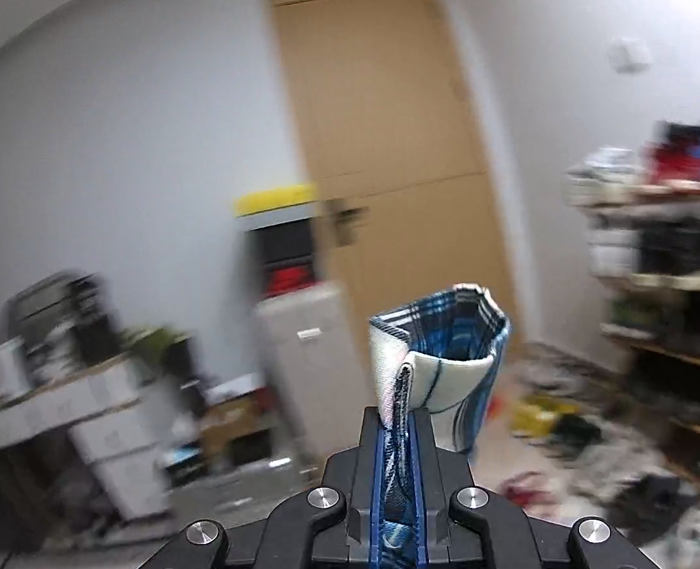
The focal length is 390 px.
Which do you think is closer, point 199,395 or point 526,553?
point 526,553

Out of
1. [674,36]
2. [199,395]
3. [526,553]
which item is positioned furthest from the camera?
[199,395]

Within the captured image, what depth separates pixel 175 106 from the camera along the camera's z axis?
145.0 centimetres

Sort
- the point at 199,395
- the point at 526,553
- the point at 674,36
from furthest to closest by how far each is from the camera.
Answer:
the point at 199,395
the point at 674,36
the point at 526,553

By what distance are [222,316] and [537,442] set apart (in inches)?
52.18

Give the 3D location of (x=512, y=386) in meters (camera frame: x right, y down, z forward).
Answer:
(0.728, 0.456, 1.628)

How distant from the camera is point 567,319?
1551 mm

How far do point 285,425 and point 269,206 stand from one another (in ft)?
2.264

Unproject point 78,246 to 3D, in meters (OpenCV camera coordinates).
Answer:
(-1.209, -0.193, 1.438)

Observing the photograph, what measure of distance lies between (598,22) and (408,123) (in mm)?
912

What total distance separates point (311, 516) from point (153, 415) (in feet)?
4.617

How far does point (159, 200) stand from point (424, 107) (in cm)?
120.2

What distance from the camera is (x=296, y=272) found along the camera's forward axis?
1.289 meters

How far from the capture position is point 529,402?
51.27 inches

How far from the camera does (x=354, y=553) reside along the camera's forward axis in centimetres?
6.2

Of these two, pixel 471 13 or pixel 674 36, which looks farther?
pixel 471 13

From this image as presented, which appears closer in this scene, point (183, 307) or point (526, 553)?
point (526, 553)

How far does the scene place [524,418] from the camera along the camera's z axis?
1270 mm

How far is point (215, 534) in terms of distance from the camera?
0.207 feet

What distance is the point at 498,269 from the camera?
68.57 inches

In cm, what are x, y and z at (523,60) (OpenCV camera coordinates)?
(69.2, -96.9, 135.6)

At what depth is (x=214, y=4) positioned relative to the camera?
4.618 feet

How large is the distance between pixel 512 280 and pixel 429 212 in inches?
20.68
